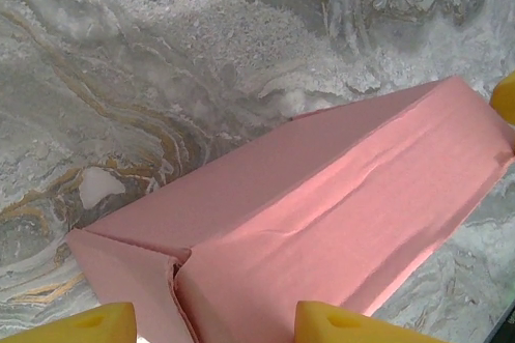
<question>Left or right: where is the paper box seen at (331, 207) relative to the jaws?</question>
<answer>Right</answer>
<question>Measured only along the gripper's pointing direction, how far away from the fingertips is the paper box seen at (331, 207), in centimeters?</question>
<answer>3.3 centimeters</answer>
